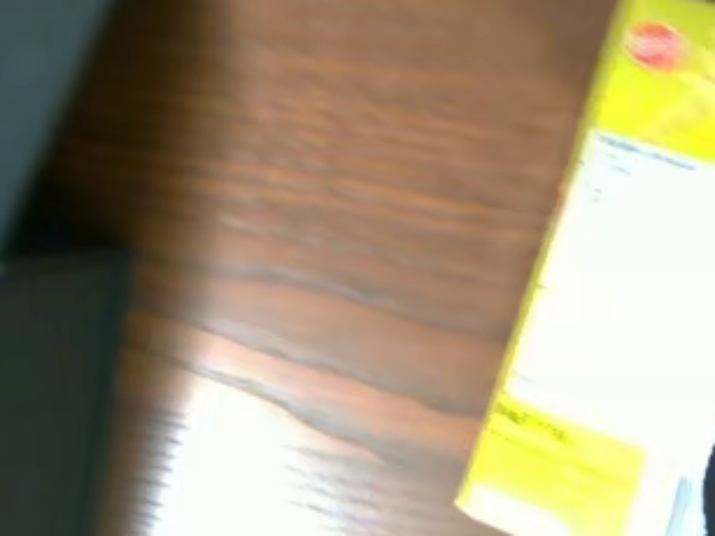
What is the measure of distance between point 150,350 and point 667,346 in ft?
0.54

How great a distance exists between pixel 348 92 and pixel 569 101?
69 mm

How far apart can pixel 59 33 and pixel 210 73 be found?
0.06 meters

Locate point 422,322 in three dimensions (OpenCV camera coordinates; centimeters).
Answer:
(2.1, 1.7, 24.6)

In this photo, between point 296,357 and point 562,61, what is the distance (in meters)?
0.13

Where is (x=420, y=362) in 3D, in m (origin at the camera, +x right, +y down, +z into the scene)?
(0.020, 0.030, 0.248)

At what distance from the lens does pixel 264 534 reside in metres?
0.26

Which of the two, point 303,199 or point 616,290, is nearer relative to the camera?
point 616,290

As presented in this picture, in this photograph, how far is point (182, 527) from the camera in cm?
26.7

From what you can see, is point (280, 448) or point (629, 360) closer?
point (629, 360)

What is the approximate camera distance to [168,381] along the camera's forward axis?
10.33 inches

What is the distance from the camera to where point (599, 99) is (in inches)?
7.77

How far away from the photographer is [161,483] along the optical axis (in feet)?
0.87

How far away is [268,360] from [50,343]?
71mm

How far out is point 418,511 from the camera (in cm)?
25.3

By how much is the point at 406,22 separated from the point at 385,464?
0.14 metres

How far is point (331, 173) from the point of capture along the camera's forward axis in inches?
9.69

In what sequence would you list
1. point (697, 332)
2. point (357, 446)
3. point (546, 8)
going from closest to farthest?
1. point (697, 332)
2. point (546, 8)
3. point (357, 446)

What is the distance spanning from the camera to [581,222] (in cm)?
19.2

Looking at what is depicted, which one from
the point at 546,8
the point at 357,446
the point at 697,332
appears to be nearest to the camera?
the point at 697,332

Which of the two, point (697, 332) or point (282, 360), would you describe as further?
point (282, 360)

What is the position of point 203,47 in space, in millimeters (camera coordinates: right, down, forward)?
(-52, -74, 249)

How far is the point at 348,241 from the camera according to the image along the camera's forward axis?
24.7cm
